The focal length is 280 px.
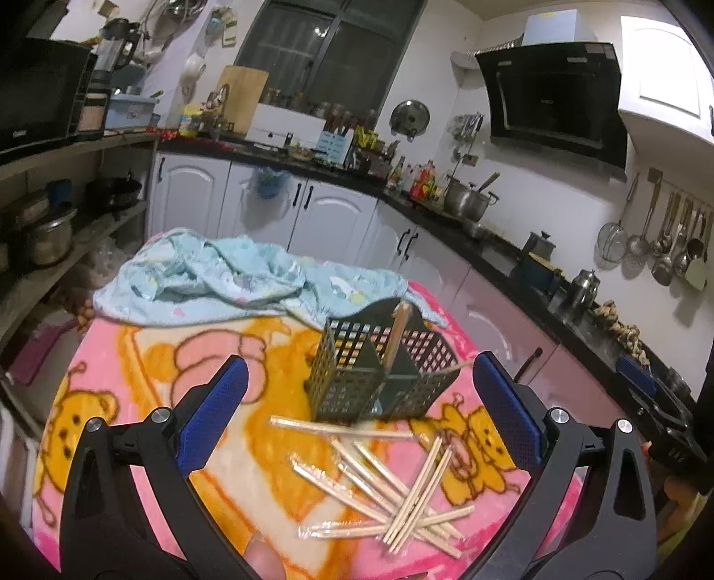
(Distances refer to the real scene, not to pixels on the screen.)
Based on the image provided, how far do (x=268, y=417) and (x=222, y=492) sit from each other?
0.391 ft

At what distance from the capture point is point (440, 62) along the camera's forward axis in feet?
5.176

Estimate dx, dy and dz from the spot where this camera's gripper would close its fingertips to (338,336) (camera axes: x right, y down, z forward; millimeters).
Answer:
(-23, 32, 214)

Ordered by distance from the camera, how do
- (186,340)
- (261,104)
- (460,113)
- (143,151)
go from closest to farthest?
(186,340), (143,151), (261,104), (460,113)

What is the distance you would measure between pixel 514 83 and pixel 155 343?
1696 mm

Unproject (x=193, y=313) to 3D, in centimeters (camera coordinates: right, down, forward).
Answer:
(-26.7, 5.0, 39.3)

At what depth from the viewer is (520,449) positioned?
6.5 centimetres

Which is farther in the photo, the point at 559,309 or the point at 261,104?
the point at 261,104

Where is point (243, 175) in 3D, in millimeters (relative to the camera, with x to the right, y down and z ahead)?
(-562, -540, 1213)

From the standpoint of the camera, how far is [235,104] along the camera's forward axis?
1.388 m

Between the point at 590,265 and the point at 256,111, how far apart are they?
207.5cm

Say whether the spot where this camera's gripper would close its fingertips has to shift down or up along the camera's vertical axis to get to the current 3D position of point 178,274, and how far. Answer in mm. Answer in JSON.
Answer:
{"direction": "up", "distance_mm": 52}

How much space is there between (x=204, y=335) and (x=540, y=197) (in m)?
1.462

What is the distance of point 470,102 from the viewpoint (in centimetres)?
161.4

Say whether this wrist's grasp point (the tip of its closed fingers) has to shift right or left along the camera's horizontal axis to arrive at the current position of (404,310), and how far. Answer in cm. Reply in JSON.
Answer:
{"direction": "right", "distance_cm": 4.3}

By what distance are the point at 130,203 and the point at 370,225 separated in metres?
1.302

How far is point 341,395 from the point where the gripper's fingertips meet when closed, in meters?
0.196

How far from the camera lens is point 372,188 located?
4.759 feet

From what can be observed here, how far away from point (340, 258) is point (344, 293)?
104.0cm

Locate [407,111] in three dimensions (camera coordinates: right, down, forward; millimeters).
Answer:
(367, -1260, 1706)

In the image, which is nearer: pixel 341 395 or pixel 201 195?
pixel 341 395

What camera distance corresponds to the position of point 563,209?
0.978 meters

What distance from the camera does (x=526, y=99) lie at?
0.951 meters

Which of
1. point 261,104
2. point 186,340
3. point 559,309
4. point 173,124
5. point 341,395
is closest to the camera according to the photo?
point 341,395

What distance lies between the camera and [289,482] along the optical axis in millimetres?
231

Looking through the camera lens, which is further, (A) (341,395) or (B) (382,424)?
(B) (382,424)

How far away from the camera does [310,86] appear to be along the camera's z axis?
1.583 meters
